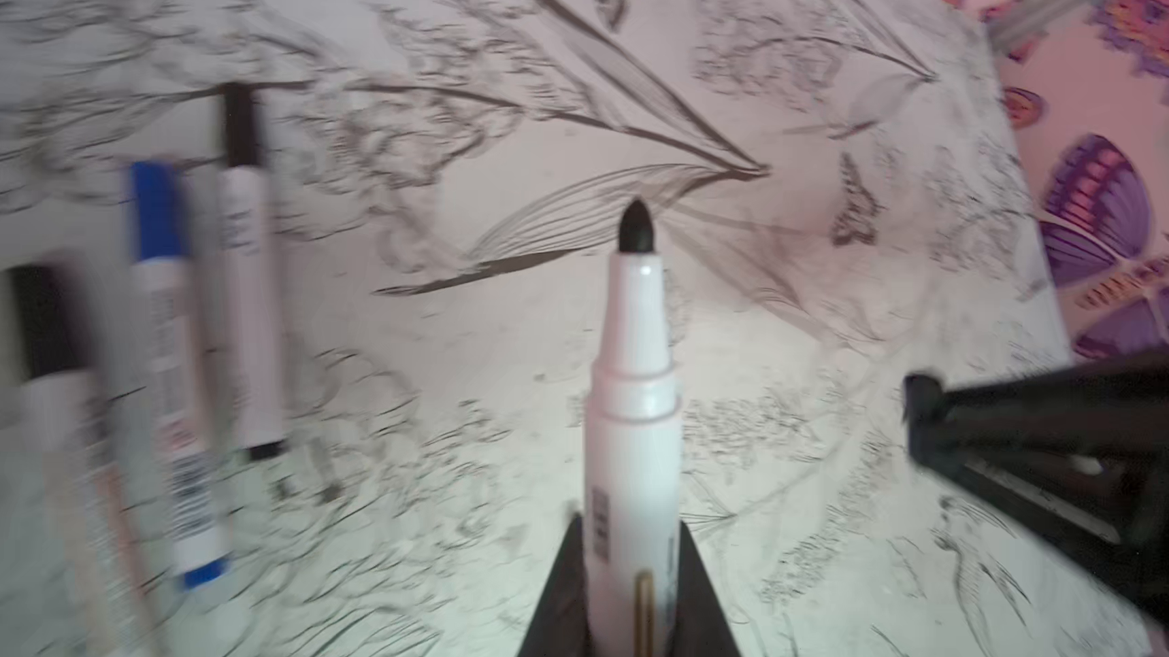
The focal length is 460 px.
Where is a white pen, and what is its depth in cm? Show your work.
Location: (633, 380)
Edge pixels: (583, 449), (681, 451)
Apparent span = sqrt((681 - 583)**2 + (451 - 449)**2) = 98 px
True span ~ 1.3 cm
Depth = focal length * true span / apparent span = 460 * 1.3 / 98 = 6.1 cm
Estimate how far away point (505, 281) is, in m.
0.229
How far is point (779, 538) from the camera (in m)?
0.276
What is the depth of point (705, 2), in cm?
35.2
